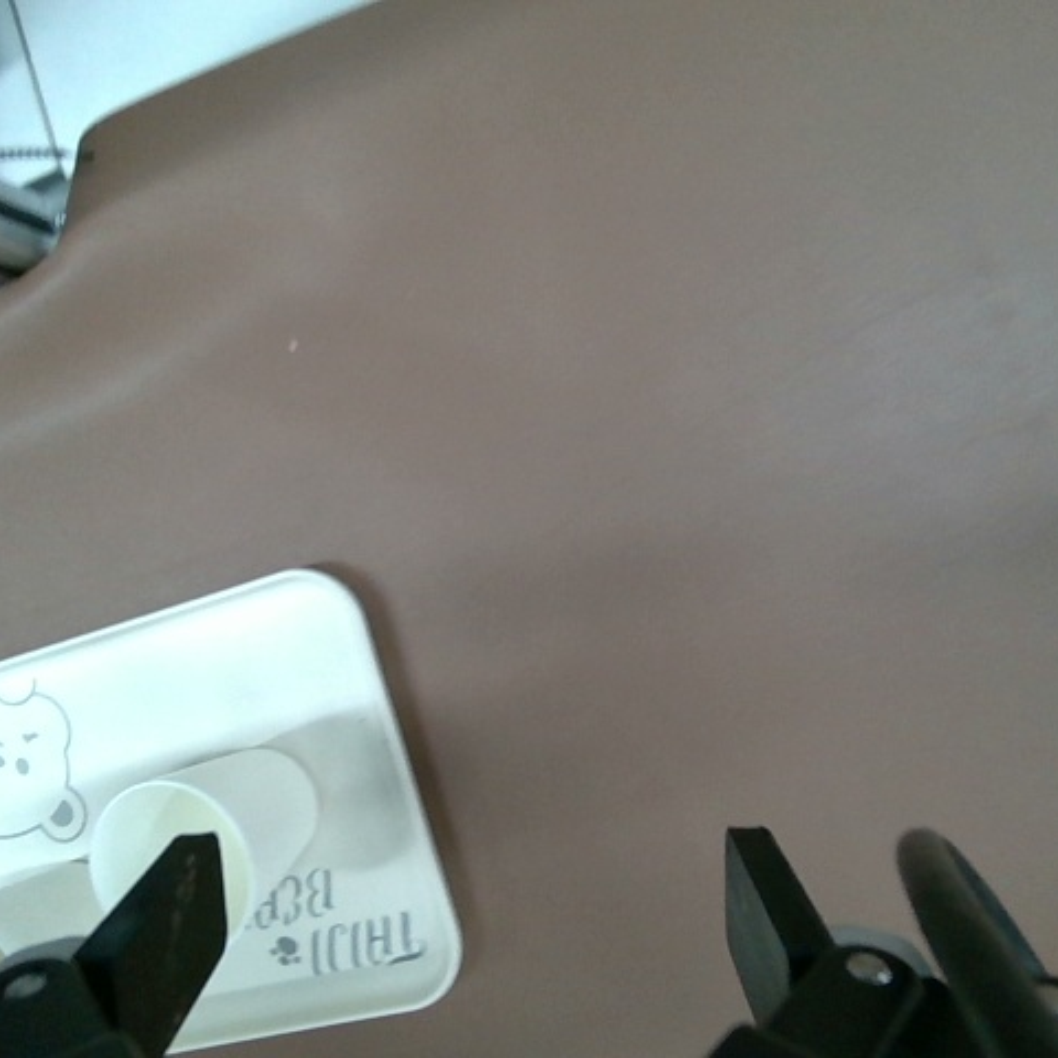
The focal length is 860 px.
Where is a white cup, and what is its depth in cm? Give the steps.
Pixel: (252, 799)
Edges: (107, 807), (296, 859)
Span in the image = √((296 − 107)² + (859 − 807)²) = 196 px
Physical span ≈ 8.4 cm
Depth = focal length × physical span / span in the image = 860 × 8.4 / 196 = 36.9 cm
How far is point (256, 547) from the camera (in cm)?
42.5
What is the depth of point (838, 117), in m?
0.36
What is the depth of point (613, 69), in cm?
37.9
